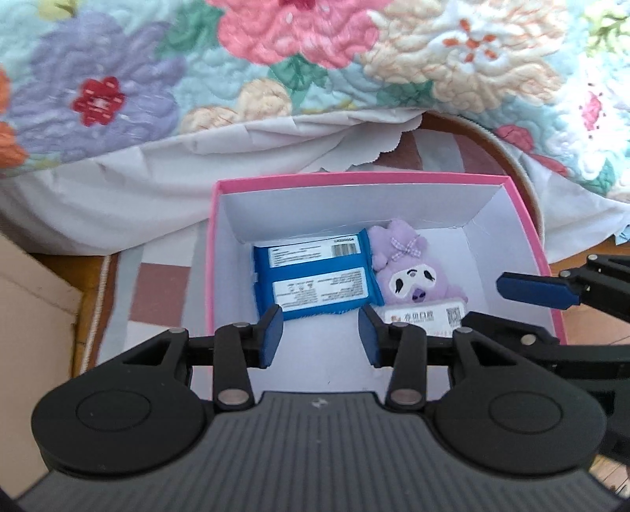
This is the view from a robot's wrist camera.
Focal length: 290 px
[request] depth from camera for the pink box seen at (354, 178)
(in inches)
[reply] 9.3
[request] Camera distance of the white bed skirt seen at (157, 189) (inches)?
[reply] 10.1
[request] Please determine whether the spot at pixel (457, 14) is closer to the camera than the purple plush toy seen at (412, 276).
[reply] yep
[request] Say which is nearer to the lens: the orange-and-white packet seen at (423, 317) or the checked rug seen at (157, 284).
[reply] orange-and-white packet
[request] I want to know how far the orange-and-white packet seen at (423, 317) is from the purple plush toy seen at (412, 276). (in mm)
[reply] 47
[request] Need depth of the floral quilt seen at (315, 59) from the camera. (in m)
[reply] 0.215
